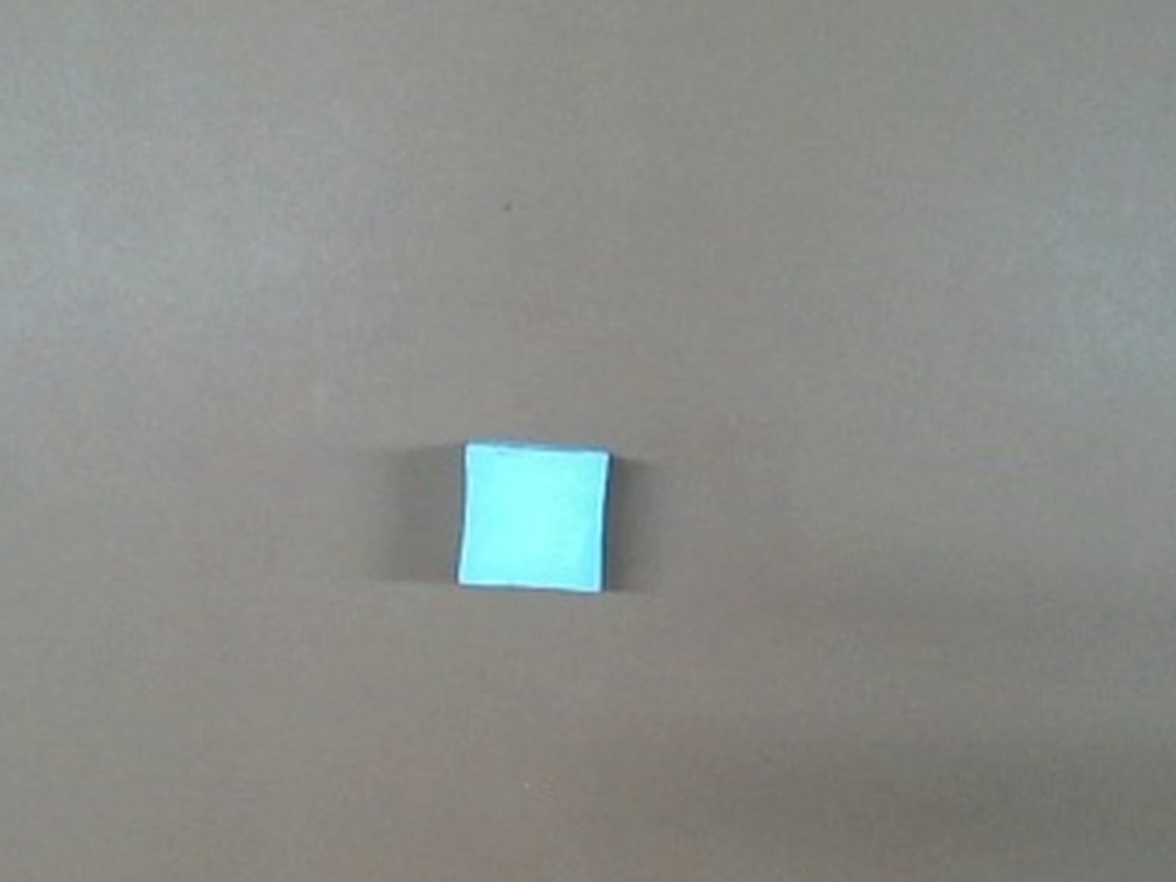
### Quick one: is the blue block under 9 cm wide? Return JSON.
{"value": true}

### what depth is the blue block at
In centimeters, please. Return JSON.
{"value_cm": 57.3}

